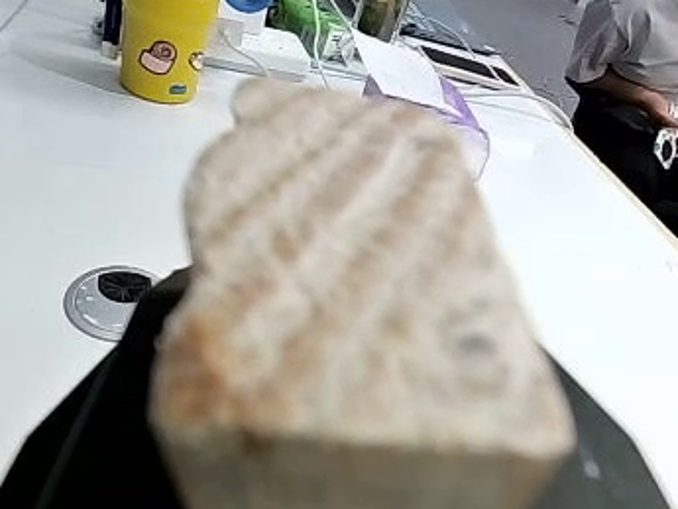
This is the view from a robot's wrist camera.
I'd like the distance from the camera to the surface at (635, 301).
It's about 49.8 centimetres away.
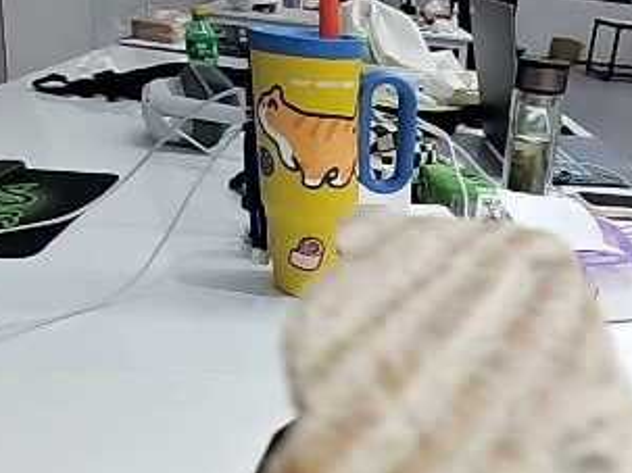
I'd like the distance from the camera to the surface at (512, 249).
It's about 7.7 centimetres away.
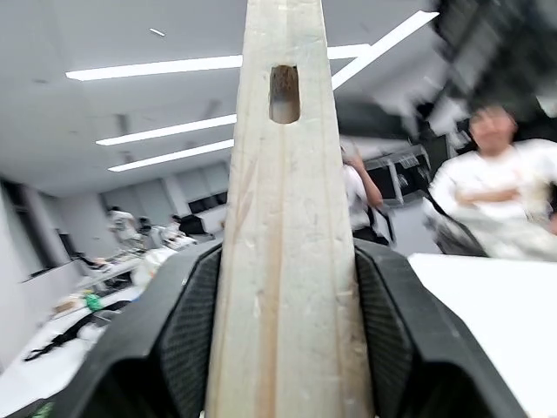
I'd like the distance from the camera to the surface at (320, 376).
It's about 6.4 centimetres away.
